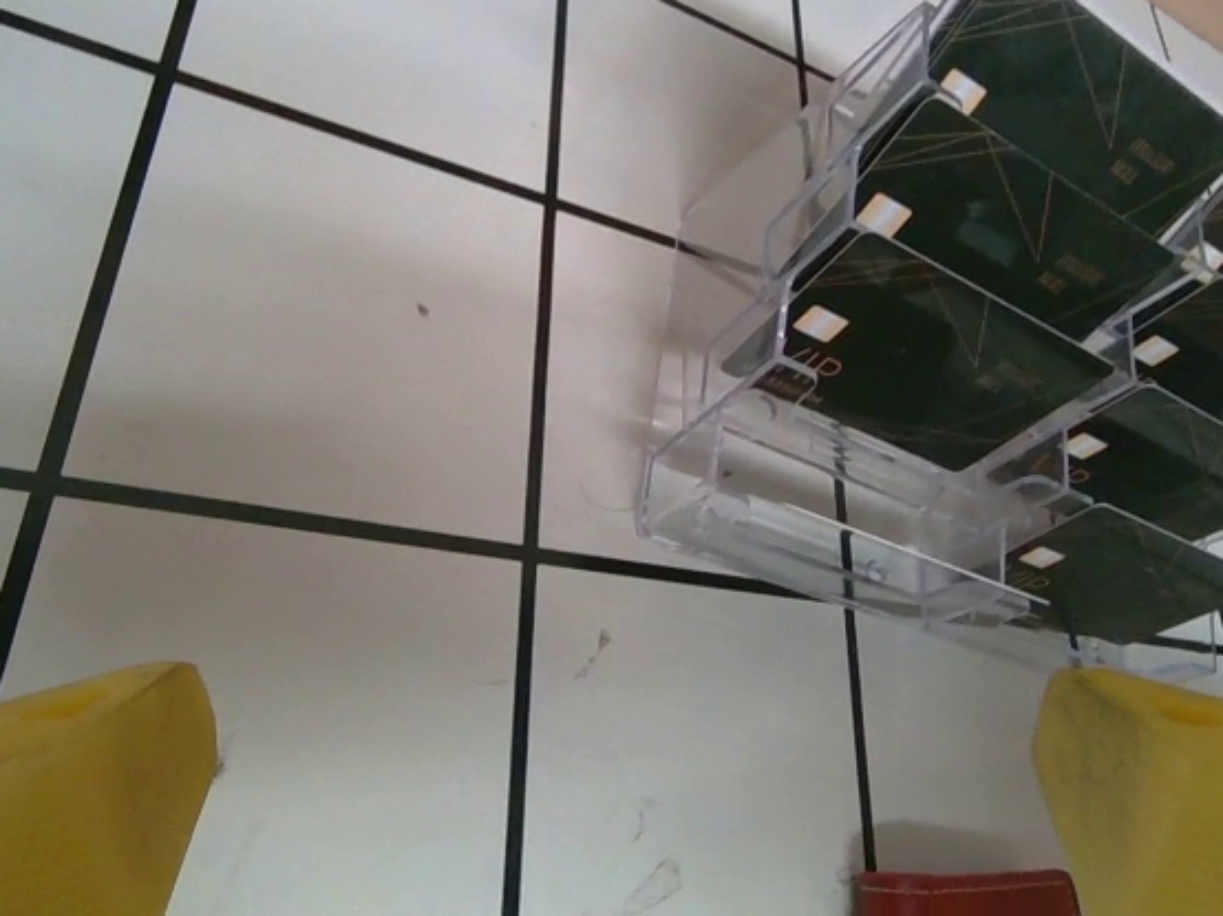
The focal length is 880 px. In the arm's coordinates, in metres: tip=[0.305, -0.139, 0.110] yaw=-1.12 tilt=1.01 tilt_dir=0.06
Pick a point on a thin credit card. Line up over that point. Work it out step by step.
Thin credit card: pixel (1021, 54)
Going straight down, the gripper lands at: (360, 748)
Gap right in the picture ≈ 0.100 m
Gap up in the picture ≈ 0.140 m
Picture right, in the arm's axes = (cos(yaw), sin(yaw)) = (cos(-1.12), sin(-1.12)) = (0.436, -0.900)
Picture up, in the arm's axes = (-sin(yaw), cos(yaw)) = (0.900, 0.436)
Move = gap right × picture right + gap up × picture up = 0.100 × (0.436, -0.900) + 0.140 × (0.900, 0.436) = (0.170, -0.029) m
New position = tip + move = (0.305, -0.139) + (0.170, -0.029) = (0.475, -0.168) m
Length of the move = √(0.170² + (-0.029)²) = 0.172 m
Lined up before the move (within 0.02 m)? 0.172 ≥ 0.02, so no
